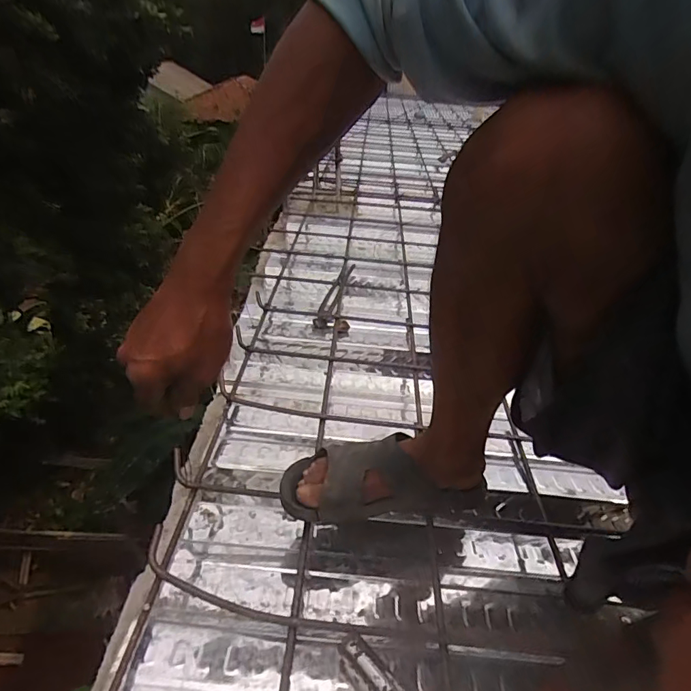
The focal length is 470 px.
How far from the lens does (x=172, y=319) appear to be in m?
0.340

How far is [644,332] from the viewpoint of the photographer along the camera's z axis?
1.051ft

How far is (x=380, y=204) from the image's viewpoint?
1742 millimetres

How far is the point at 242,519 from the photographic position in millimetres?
629

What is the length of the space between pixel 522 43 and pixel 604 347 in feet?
0.687

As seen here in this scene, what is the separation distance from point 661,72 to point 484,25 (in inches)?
4.05

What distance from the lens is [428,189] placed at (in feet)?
6.246

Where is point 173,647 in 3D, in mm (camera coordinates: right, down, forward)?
(-167, 293, 452)

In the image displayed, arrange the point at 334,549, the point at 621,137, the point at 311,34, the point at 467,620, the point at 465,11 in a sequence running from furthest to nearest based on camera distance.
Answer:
the point at 334,549, the point at 467,620, the point at 311,34, the point at 465,11, the point at 621,137

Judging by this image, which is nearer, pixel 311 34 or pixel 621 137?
pixel 621 137

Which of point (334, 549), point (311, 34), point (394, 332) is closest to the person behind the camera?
point (311, 34)

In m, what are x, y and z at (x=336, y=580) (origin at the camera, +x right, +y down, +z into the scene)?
(-0.011, 0.285, 0.565)

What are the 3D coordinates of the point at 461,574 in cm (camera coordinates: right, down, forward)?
(14.7, 29.2, 59.3)

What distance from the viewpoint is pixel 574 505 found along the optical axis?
645 millimetres

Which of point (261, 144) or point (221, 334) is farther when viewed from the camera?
point (221, 334)

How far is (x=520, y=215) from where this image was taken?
0.277 m

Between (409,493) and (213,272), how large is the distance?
37.4cm

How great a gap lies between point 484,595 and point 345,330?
543mm

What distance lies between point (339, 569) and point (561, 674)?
0.833ft

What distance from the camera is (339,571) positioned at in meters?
0.574

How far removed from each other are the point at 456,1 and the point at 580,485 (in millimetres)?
617

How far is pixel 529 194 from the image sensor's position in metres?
0.265

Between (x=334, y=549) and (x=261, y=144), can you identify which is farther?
(x=334, y=549)
